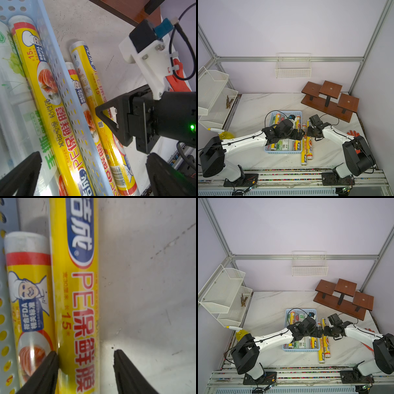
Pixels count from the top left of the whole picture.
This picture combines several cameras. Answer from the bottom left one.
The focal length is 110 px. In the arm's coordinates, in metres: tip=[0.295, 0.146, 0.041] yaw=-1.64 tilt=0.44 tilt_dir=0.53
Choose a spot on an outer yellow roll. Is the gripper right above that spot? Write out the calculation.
Outer yellow roll: pixel (78, 283)
Spot straight below the gripper: (86, 356)
Error right in the image ≈ -0.002 m
Error up in the image ≈ 0.060 m
Image right, in the arm's axes = (cos(yaw), sin(yaw)) = (cos(-1.64), sin(-1.64)) = (-0.069, -0.998)
Image up, in the arm's axes = (-sin(yaw), cos(yaw)) = (0.998, -0.069)
Move = error right * image right + error up * image up = -0.002 * (-0.069, -0.998) + 0.060 * (0.998, -0.069) = (0.060, -0.002) m
Goal = tip + move = (0.295, 0.146) + (0.060, -0.002) = (0.355, 0.144) m
Length of the move = sqrt(0.060^2 + (-0.002)^2) = 0.060 m
Lined up (within 0.02 m)? 0.060 >= 0.02, so no
